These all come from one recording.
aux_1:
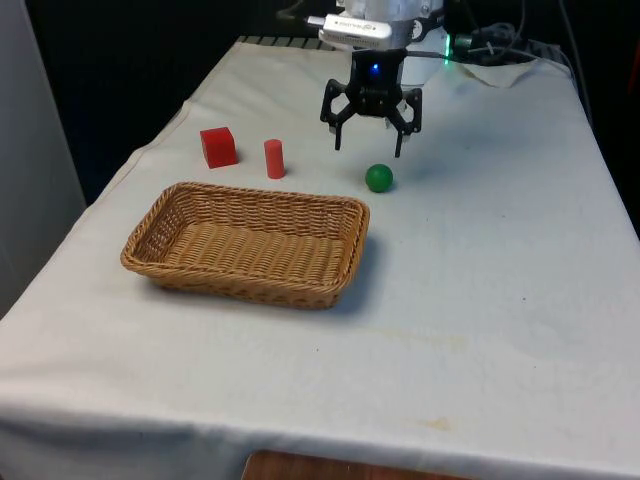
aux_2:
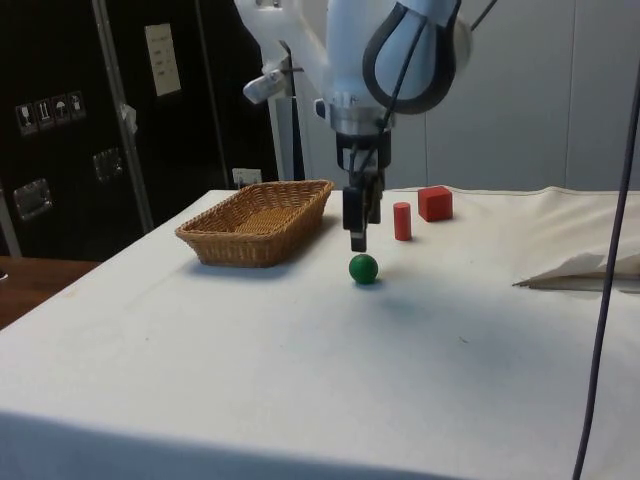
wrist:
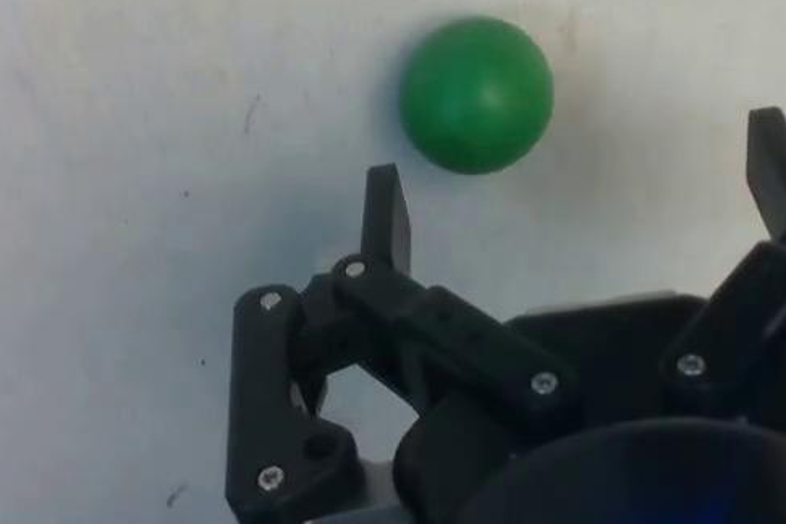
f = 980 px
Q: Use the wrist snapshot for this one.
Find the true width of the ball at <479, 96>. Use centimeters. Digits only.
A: 4.3
